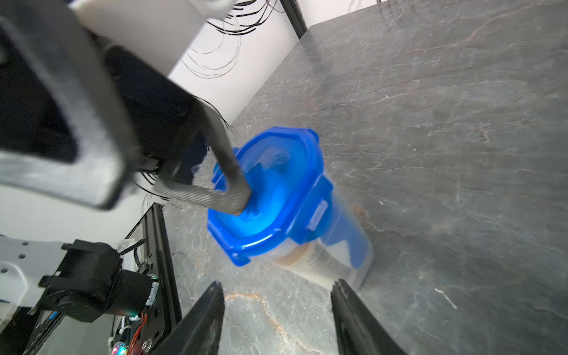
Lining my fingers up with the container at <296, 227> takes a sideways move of 0.9 centimeters to the right.
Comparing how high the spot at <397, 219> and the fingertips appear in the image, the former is higher.
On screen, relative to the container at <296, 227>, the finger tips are lower.
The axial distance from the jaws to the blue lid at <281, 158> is 5.1 centimeters.
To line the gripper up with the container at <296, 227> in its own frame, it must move 2.2 centimeters up.
